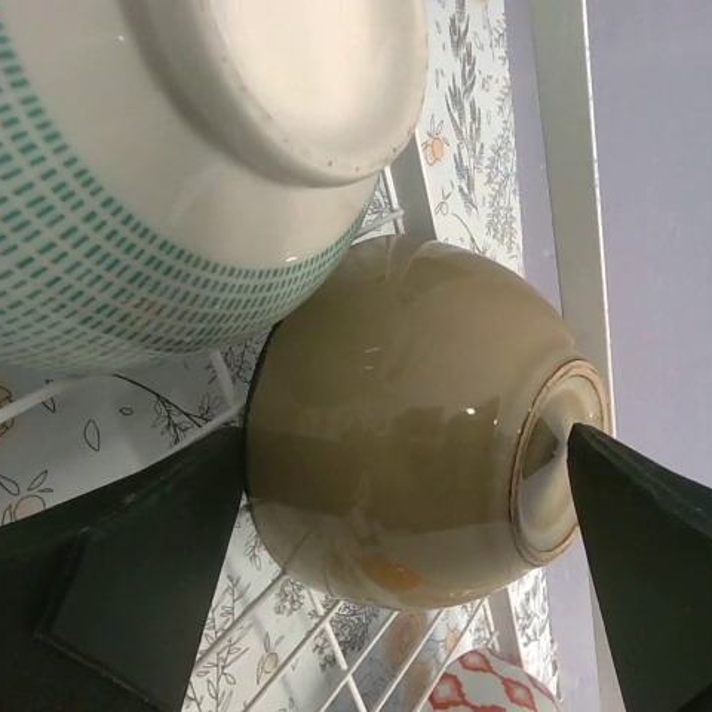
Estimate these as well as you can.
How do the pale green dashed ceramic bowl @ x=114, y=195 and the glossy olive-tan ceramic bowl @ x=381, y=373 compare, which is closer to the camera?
the pale green dashed ceramic bowl
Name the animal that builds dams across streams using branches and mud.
The beaver
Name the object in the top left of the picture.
An upturned bowl
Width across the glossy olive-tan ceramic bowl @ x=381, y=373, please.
~7.7 cm
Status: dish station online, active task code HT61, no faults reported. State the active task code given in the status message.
The active task code is HT61.
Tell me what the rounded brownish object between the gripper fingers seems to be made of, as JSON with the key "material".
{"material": "glazed ceramic"}
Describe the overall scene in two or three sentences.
Several pieces of dishware rest on a white wire rack, with a patterned surface showing botanical drawings behind it. Dark gripper fingers reach in around a glossy brownish piece, next to a white one with green dashes. A plain pale lavender surface fills the right side.
